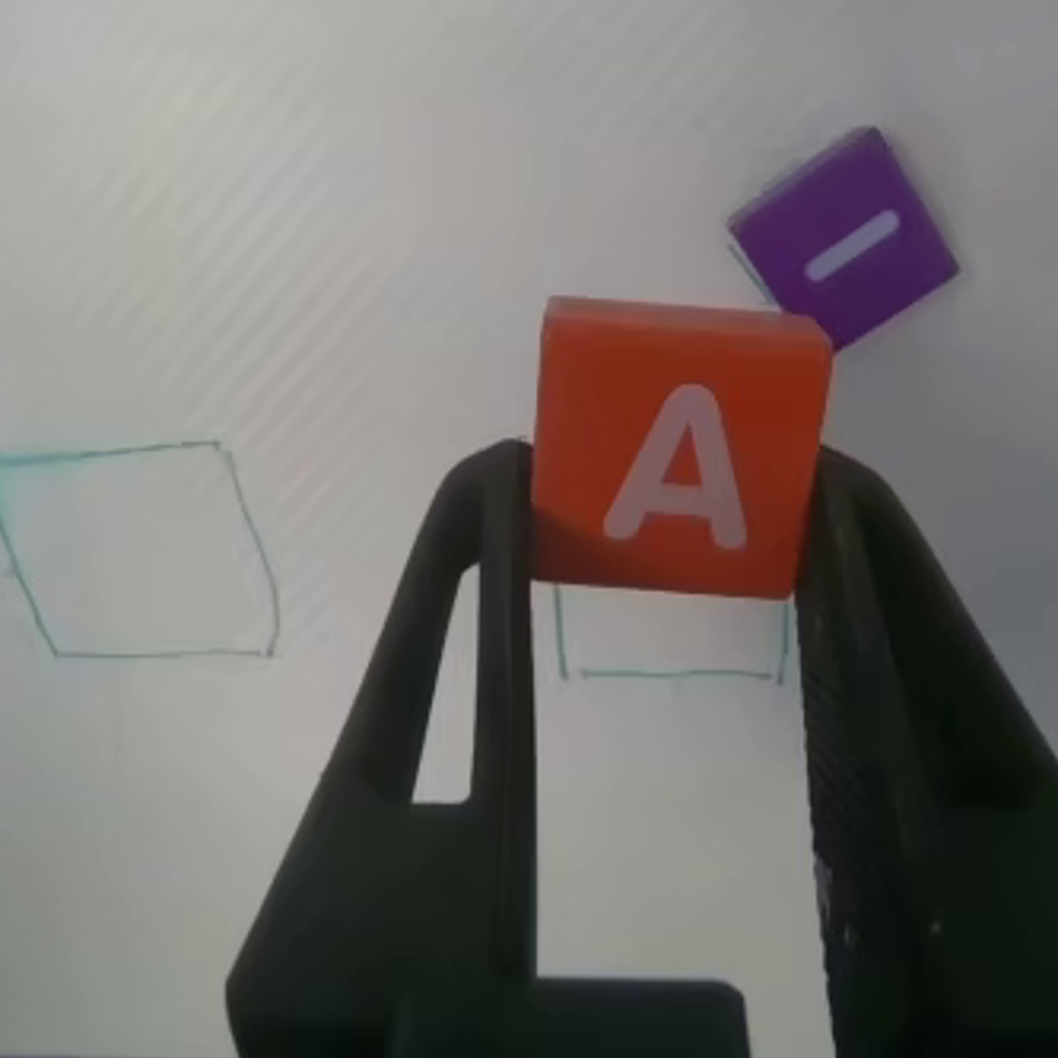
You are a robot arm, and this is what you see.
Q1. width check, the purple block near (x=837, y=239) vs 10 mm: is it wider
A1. Yep.

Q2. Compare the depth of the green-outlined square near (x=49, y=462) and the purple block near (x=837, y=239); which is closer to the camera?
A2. The purple block.

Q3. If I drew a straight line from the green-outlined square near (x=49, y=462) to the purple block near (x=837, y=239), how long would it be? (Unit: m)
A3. About 0.167 m.

